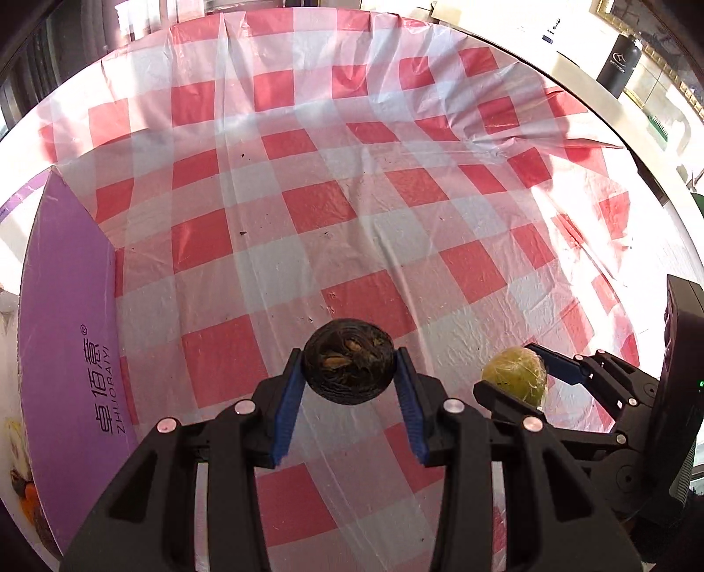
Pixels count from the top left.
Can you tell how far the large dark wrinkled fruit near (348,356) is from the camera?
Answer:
Close to 10.6 centimetres.
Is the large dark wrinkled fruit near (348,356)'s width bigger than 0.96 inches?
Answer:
Yep
